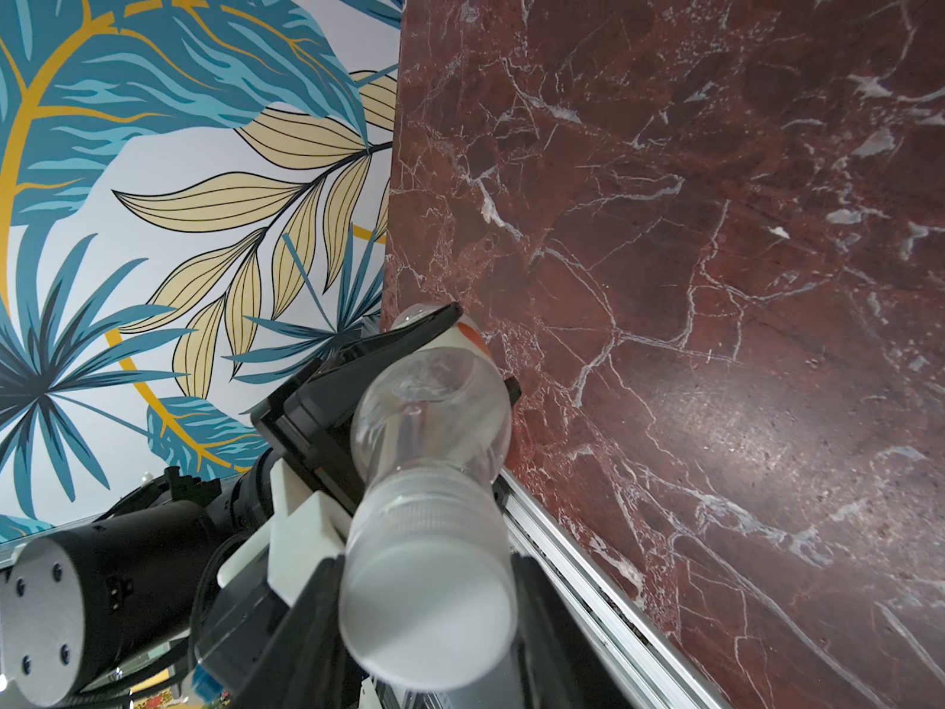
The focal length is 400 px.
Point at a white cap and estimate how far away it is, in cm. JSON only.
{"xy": [427, 593], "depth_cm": 7.9}
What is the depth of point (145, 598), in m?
0.16
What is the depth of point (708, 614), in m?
0.30
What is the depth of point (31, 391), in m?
0.52
